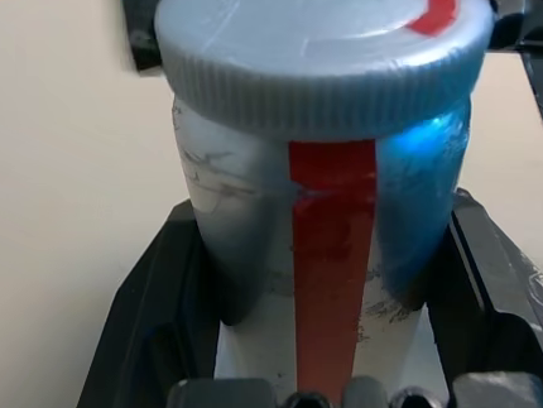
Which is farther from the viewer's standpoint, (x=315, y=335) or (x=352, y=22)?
(x=315, y=335)

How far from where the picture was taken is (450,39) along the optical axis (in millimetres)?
65

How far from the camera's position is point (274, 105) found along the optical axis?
0.213ft

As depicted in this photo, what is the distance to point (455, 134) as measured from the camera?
7.6cm

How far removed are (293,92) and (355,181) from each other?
16 millimetres

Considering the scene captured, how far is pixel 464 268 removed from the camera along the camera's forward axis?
0.086 metres

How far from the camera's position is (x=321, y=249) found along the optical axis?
0.262 ft

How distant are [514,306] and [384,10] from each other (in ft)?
0.161

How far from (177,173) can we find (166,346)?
0.847 ft

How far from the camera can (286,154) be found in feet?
0.230

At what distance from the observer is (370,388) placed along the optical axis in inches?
2.48

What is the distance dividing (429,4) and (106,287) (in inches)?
8.83

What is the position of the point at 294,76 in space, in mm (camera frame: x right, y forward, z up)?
(3, 62, 16)

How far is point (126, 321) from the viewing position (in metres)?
0.082

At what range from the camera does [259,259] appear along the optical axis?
8.5 centimetres

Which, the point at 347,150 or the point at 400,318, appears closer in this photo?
the point at 347,150

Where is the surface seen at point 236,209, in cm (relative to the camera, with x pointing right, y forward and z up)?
(-0.5, 8.0, -0.1)

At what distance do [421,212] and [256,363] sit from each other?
0.050m

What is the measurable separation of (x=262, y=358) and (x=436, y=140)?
0.059 metres

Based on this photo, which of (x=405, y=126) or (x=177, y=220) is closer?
(x=405, y=126)

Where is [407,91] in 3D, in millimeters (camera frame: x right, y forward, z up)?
(18, 64, 15)
